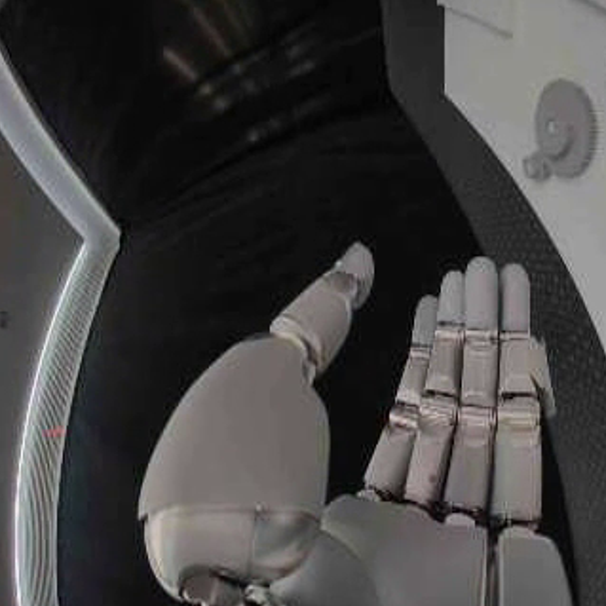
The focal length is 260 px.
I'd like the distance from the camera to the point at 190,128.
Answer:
136 cm
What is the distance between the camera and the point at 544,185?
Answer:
15 cm
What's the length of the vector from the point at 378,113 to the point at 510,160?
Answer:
120 cm
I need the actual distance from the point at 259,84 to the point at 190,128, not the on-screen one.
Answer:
45 cm
